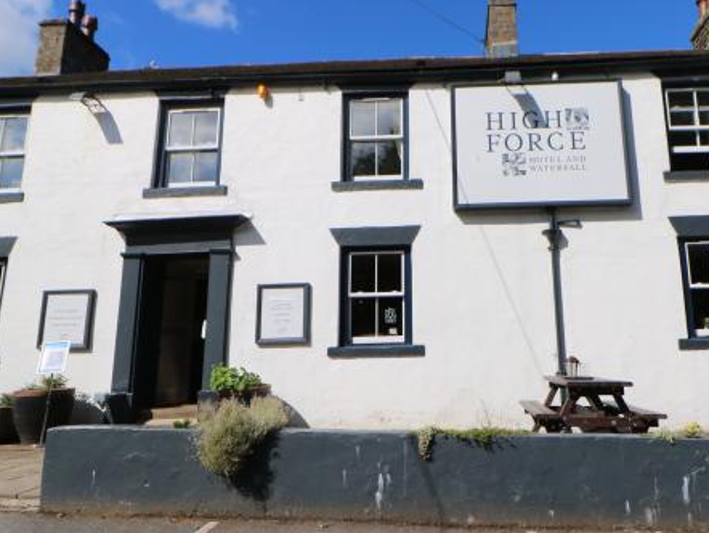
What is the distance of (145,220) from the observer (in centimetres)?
980

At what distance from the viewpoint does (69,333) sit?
389 inches

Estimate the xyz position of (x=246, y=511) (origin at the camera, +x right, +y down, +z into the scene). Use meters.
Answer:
(-0.98, 2.28, 5.53)

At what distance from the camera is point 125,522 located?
5.62m

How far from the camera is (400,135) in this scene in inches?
384

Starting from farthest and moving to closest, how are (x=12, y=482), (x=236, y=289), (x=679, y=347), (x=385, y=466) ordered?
(x=236, y=289) > (x=679, y=347) > (x=12, y=482) > (x=385, y=466)

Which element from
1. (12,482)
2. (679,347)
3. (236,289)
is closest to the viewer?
(12,482)

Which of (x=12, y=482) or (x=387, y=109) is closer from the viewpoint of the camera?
(x=12, y=482)

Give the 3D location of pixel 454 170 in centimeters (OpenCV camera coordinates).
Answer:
(171, -162, 919)

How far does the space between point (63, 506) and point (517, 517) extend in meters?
4.30

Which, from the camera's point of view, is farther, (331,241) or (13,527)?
(331,241)

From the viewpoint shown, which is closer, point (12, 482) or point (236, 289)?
point (12, 482)

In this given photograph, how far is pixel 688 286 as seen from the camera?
27.2ft

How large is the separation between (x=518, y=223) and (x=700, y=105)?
156 inches

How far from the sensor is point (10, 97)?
1106cm

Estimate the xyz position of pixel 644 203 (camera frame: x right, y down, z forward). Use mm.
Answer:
(4798, -1050, 8631)

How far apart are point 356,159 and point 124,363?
16.6 ft

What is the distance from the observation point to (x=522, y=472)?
502cm

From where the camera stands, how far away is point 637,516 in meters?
4.80

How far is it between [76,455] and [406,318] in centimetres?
484

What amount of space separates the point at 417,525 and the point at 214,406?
13.8ft

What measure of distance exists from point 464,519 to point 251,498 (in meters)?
2.01

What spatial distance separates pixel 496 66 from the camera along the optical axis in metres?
9.50
